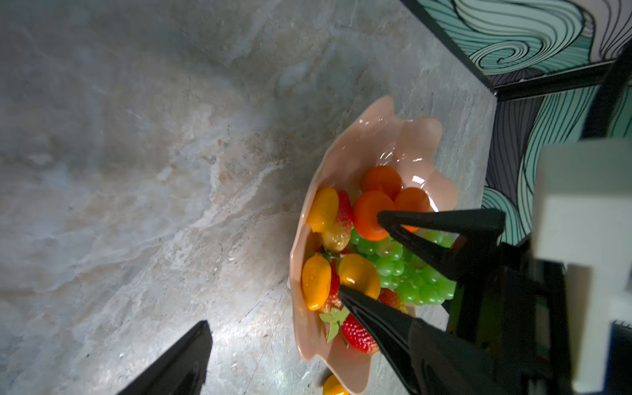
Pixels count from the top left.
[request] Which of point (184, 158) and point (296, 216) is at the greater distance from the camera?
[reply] Point (296, 216), it's more distant.
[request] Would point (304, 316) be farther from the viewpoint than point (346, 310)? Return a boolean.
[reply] False
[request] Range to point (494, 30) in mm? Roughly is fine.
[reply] About 377 millimetres.
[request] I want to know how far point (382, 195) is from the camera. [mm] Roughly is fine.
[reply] Approximately 210 millimetres.
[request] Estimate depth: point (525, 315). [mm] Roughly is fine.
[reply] 111 millimetres, roughly.
